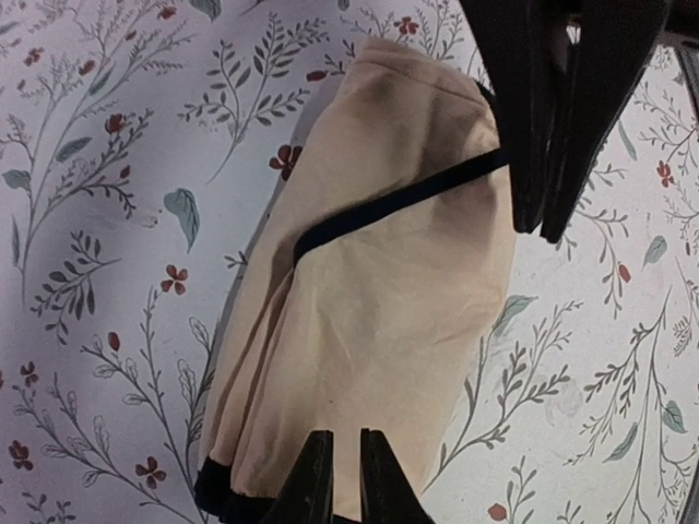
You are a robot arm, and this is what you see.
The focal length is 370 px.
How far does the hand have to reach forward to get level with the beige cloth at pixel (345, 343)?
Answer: 3.9 centimetres.
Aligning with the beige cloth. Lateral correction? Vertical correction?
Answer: 0.1 centimetres to the left, 0.6 centimetres up.
